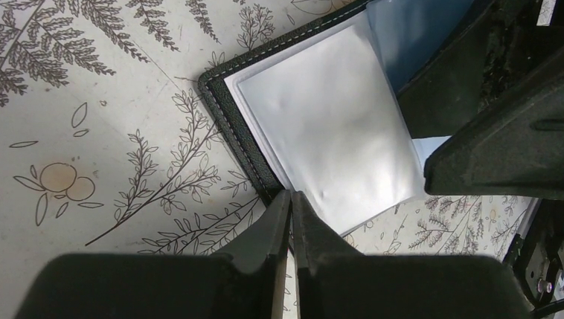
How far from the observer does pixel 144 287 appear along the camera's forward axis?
3.2 centimetres

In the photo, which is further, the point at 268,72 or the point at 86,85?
the point at 268,72

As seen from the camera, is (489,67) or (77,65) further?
(489,67)

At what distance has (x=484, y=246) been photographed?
254 millimetres

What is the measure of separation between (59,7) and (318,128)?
0.343 feet

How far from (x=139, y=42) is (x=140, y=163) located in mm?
46

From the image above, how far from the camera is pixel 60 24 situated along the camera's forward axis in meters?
0.11

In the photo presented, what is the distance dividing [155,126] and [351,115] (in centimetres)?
8.5

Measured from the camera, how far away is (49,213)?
0.357 feet

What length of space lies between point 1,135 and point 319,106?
11.3 centimetres

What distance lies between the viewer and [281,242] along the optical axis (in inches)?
3.42

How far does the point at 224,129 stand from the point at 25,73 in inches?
2.63

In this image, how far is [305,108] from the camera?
0.14 meters

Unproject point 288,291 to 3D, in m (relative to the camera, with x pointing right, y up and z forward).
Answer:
(0.002, -0.038, 0.093)

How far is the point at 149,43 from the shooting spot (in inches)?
4.84

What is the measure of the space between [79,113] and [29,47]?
2.4 cm

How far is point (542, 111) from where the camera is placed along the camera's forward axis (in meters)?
0.09

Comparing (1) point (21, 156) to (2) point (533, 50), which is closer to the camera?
(1) point (21, 156)

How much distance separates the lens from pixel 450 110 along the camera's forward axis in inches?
5.85

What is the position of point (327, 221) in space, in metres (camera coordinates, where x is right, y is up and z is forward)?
(0.023, -0.031, 0.158)

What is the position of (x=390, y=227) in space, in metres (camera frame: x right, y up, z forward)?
(0.067, -0.042, 0.195)
